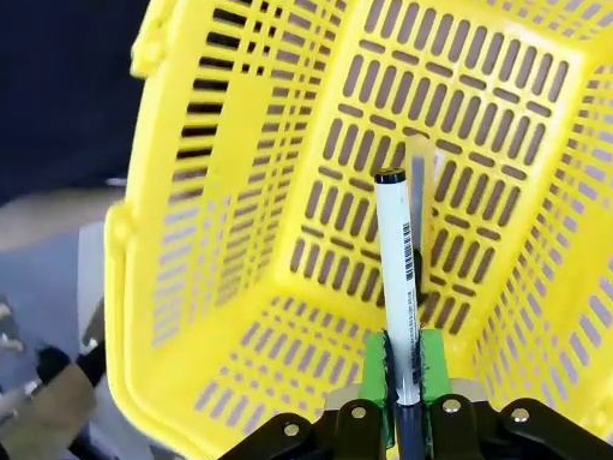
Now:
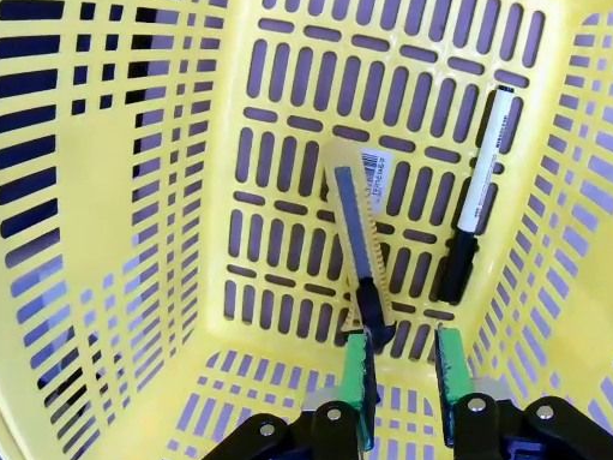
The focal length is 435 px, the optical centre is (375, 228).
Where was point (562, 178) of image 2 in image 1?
[567, 182]
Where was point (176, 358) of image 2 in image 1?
[247, 292]
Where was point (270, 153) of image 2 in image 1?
[353, 140]
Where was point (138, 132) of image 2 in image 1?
[272, 100]
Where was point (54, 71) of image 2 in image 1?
[238, 40]
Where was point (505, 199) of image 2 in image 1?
[524, 200]
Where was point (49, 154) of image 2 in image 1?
[222, 93]
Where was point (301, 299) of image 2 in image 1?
[356, 262]
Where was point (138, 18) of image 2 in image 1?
[289, 20]
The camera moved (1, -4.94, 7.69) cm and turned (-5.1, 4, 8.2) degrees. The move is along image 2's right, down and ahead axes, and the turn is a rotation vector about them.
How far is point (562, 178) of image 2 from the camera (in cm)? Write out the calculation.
In image 1: (567, 182)
Lens distortion: too large to triangulate
Depth by eye ≈ 21.2 cm
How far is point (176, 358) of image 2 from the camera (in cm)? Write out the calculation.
In image 1: (247, 292)
Lens distortion: too large to triangulate
Depth by eye ≈ 26.2 cm
